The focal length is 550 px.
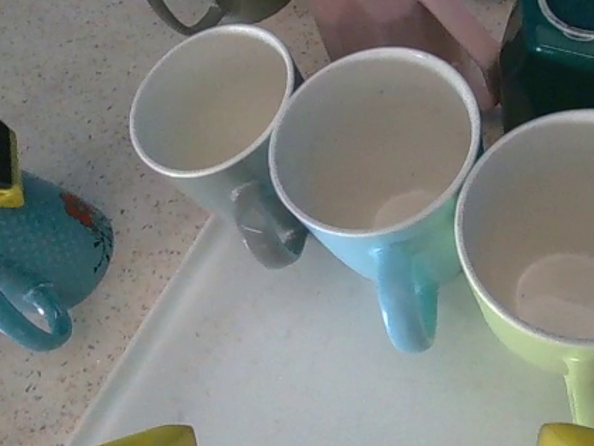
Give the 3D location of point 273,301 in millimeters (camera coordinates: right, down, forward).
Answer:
(-13, 44, 313)

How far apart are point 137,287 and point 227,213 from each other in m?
0.127

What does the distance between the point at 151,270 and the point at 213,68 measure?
0.462ft

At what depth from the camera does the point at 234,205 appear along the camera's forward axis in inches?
9.48

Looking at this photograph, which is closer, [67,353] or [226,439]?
[226,439]

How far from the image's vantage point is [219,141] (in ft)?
0.953

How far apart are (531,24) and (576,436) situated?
0.554 feet

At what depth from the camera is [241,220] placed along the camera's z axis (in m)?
0.234

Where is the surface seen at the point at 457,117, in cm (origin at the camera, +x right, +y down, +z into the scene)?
(6.3, -4.1, 21.4)

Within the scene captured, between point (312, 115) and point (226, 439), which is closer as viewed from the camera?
point (312, 115)

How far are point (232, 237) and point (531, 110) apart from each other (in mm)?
189

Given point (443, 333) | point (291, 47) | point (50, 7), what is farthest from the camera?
point (50, 7)

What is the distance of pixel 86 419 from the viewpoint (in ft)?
1.032

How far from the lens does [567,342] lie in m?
0.152

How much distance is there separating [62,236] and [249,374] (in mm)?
142

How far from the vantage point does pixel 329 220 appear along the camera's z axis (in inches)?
10.11

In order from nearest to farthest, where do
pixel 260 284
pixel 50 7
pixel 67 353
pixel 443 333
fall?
pixel 443 333 < pixel 260 284 < pixel 67 353 < pixel 50 7

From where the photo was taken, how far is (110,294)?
1.191ft

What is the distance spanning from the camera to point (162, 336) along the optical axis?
33.0cm

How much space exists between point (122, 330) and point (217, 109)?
15.3 cm

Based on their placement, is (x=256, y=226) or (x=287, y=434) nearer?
(x=256, y=226)

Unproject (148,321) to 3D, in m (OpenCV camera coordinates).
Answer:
(-0.085, 0.057, 0.330)

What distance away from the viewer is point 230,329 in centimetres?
31.5
